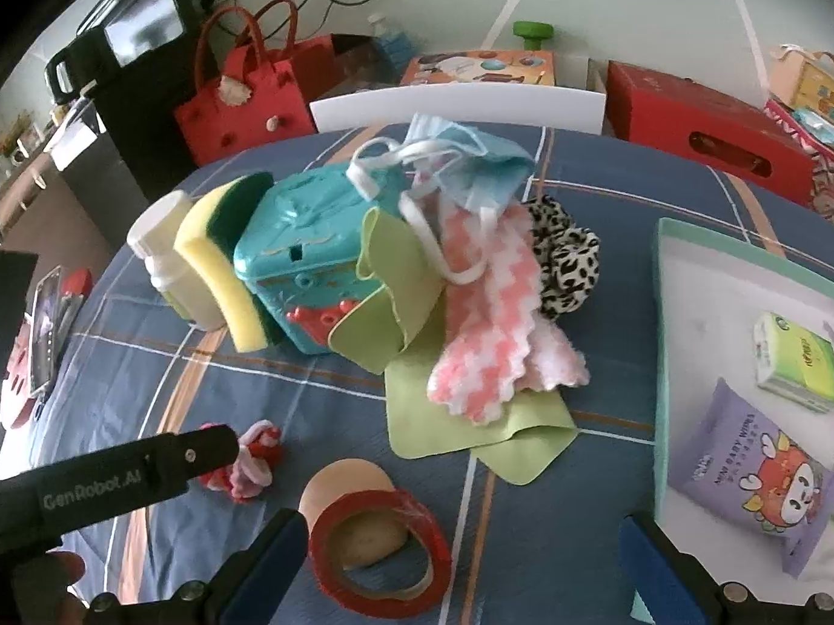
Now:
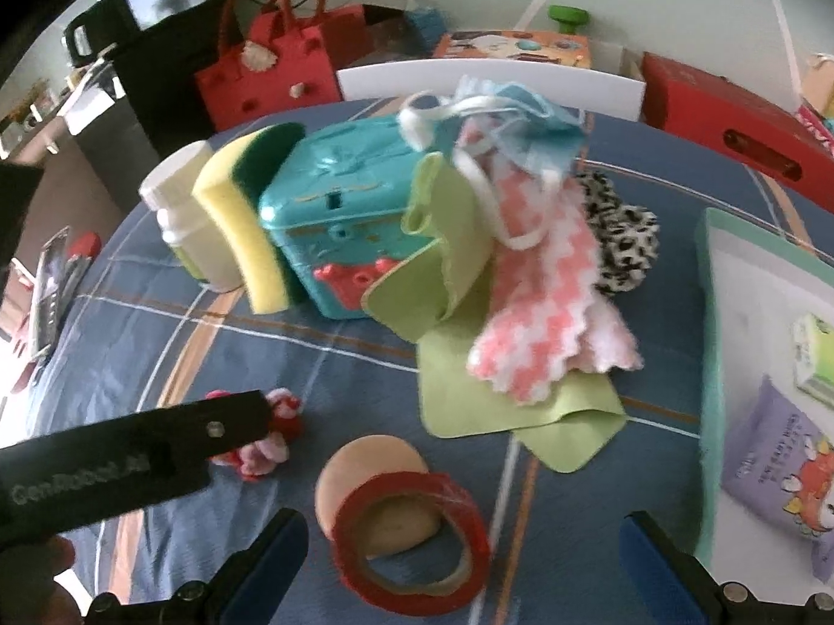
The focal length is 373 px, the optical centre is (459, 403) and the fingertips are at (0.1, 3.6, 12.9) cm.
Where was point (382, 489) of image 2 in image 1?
[352, 506]
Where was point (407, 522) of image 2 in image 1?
[377, 535]
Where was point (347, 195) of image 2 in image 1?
[306, 248]
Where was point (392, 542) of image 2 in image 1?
[365, 554]
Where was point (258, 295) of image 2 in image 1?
[240, 336]
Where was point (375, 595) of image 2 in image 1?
[351, 601]
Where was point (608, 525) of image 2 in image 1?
[564, 532]
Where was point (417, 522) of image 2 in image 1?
[385, 535]
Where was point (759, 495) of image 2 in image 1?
[716, 495]
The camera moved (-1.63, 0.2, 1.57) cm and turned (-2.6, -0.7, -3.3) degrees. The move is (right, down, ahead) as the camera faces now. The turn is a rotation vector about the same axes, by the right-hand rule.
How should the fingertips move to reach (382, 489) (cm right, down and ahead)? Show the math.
Same point in image 1: (352, 506)
Lens distortion: too large to triangulate
Estimated depth ≈ 11.9 cm
Right of the camera ≈ -2.5 cm
Down from the camera ≈ 2.9 cm
From the fingertips = (right, down, depth) - fingertips = (-2.5, 2.9, 11.9) - (0.1, 3.6, 12.9) = (-2.6, -0.7, -1.0) cm
Would the fingertips close on that exact spot? maybe
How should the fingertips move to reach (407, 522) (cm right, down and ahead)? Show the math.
Same point in image 1: (377, 535)
Lens distortion: too large to triangulate
Estimated depth ≈ 13.1 cm
Right of the camera ≈ -1.9 cm
Down from the camera ≈ 4.4 cm
From the fingertips = (right, down, depth) - fingertips = (-1.9, 4.4, 13.1) - (0.1, 3.6, 12.9) = (-2.0, 0.8, 0.2) cm
Would the fingertips close on that exact spot? maybe
